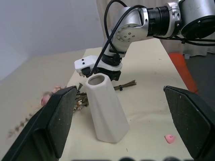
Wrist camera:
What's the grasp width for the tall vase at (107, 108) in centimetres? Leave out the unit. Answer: 6.4
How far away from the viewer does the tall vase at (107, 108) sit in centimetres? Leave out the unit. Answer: 25.4
